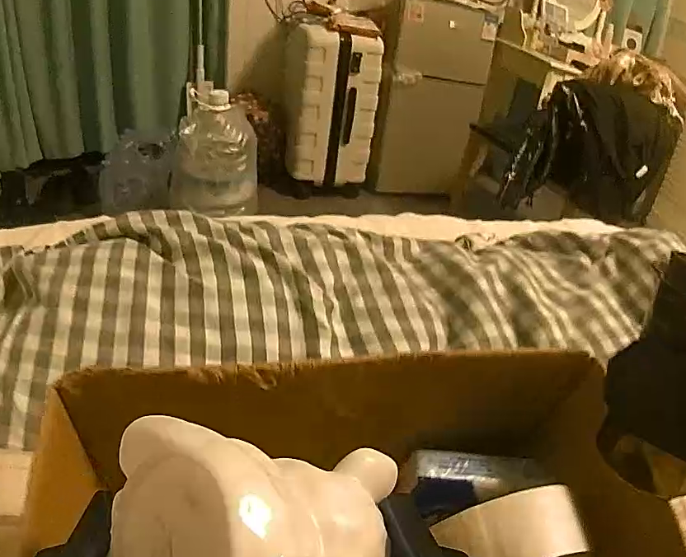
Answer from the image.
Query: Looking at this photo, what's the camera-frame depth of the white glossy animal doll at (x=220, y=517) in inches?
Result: 2.8
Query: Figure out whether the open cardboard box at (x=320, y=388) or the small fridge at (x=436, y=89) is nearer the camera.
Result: open cardboard box
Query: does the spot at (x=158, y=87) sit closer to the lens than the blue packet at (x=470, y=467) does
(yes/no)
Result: no
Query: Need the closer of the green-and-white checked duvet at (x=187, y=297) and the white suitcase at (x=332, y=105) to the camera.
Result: green-and-white checked duvet
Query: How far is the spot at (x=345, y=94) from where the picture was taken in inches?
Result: 65.2
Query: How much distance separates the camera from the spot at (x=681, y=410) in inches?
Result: 3.1
